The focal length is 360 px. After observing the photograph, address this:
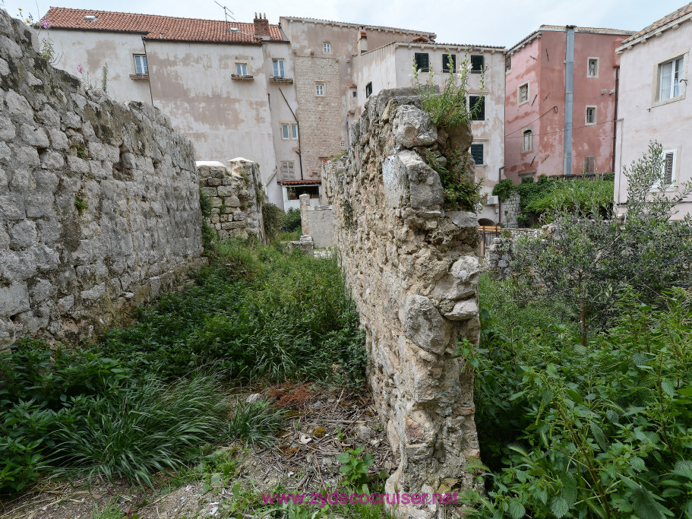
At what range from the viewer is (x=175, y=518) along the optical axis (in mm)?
2279

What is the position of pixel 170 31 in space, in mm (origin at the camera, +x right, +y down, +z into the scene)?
(-9816, -12793, 20660)

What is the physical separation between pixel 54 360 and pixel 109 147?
2.56m

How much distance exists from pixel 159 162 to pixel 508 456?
5.82m

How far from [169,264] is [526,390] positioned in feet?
17.5

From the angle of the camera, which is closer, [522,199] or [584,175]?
[584,175]

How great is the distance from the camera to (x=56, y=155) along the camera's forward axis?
3.51m

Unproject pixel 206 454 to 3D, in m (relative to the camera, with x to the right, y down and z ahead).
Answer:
(-1.07, 1.51, 2.84)

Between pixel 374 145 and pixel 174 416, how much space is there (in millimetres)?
2703

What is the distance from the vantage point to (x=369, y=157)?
10.5ft

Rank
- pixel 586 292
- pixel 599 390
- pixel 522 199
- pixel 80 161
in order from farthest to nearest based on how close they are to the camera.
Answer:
pixel 522 199 > pixel 586 292 > pixel 80 161 > pixel 599 390

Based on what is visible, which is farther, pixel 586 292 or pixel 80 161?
pixel 586 292

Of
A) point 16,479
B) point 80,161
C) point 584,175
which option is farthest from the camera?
point 584,175

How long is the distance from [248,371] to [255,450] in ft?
3.53

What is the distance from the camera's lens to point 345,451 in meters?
2.85

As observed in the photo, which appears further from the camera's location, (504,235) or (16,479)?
(504,235)

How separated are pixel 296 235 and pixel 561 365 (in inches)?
470

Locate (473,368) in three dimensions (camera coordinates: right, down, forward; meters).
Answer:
(0.77, 0.66, 2.15)

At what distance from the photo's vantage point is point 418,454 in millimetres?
2106

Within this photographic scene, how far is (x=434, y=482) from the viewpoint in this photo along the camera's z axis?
2.10 meters

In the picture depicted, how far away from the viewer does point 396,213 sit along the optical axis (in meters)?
2.39

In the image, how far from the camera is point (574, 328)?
407cm

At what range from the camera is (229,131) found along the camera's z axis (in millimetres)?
21176
